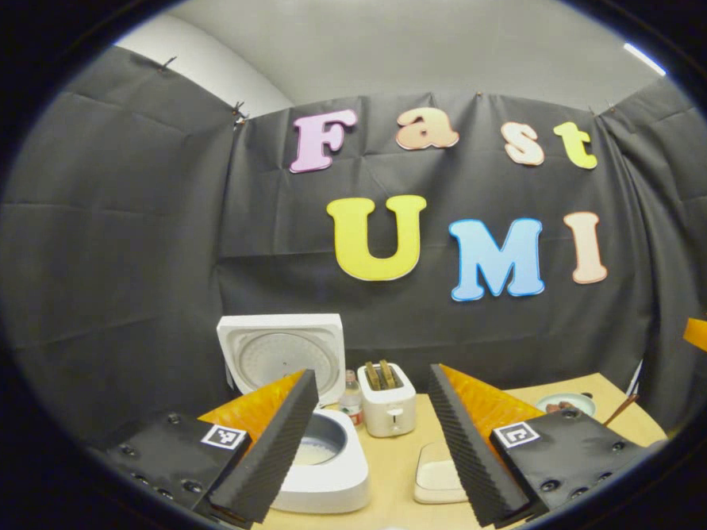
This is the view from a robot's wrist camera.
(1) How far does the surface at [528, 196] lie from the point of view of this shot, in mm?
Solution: Looks like 799 millimetres.
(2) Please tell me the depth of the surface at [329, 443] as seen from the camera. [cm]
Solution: The camera is 49.4 centimetres from the surface at [329, 443].
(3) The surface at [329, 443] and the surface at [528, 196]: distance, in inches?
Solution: 46.1 inches
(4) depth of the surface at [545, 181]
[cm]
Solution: Depth: 77.5 centimetres.
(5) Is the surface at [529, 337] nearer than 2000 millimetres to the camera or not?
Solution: Yes
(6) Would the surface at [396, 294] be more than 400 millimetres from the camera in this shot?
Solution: Yes
